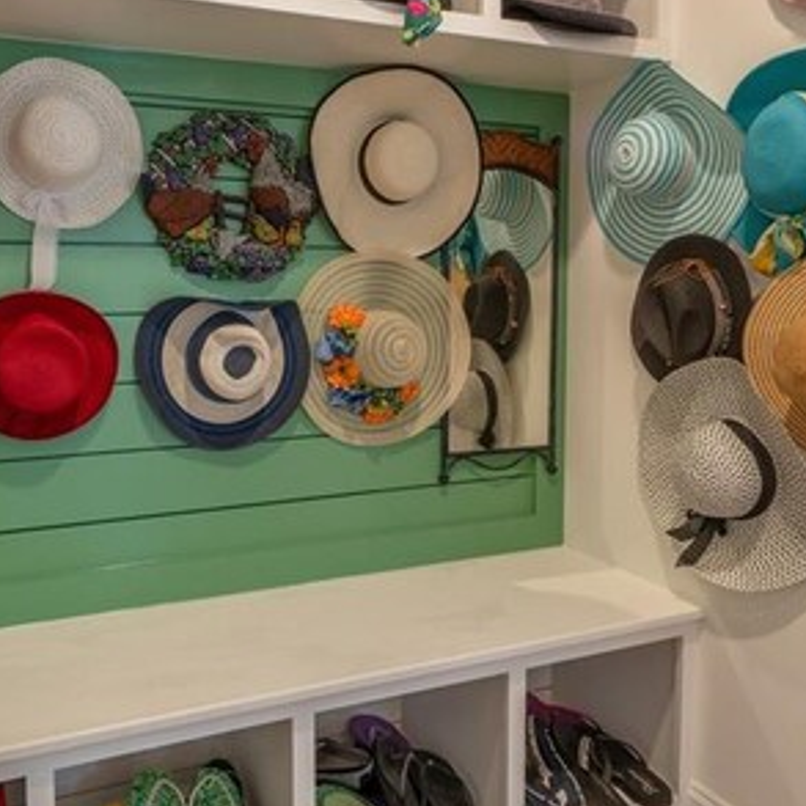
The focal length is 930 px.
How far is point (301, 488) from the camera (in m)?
1.876
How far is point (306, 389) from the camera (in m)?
1.851
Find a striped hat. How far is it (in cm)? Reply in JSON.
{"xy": [664, 163], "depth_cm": 164.8}
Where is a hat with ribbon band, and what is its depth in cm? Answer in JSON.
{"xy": [730, 482], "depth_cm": 154.6}
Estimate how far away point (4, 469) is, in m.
1.667
